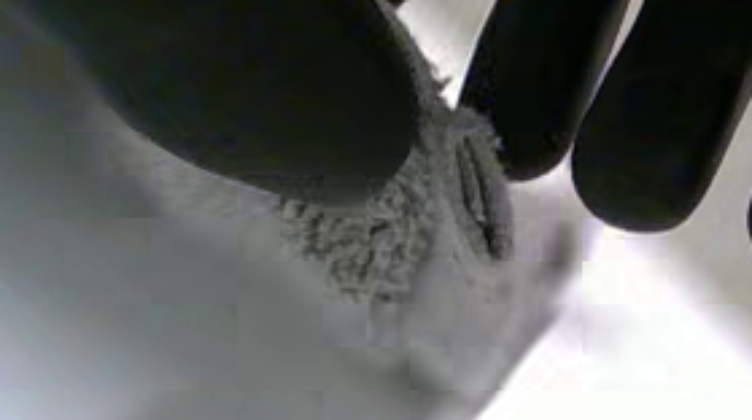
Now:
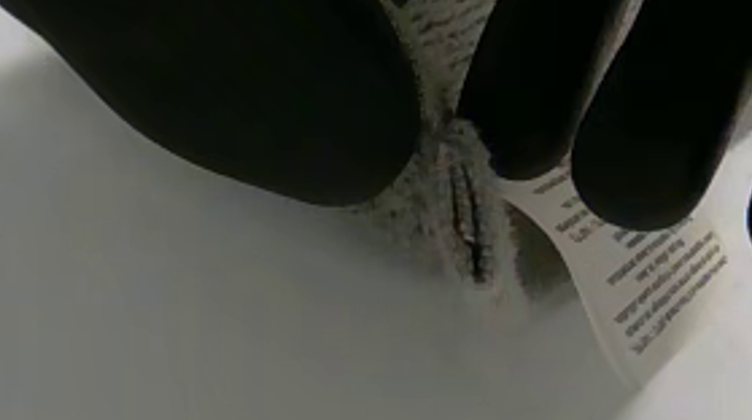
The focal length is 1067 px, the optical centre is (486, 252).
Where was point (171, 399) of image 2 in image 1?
out of view
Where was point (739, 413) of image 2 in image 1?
out of view
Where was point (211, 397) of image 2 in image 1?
out of view
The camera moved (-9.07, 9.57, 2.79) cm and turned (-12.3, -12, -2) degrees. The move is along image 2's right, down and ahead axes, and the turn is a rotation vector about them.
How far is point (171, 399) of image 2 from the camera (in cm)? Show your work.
Same point in image 1: out of view, so can't triangulate
Estimated depth ≈ 13.1 cm
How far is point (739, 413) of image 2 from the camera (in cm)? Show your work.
Same point in image 1: out of view, so can't triangulate
Estimated depth ≈ 18.6 cm
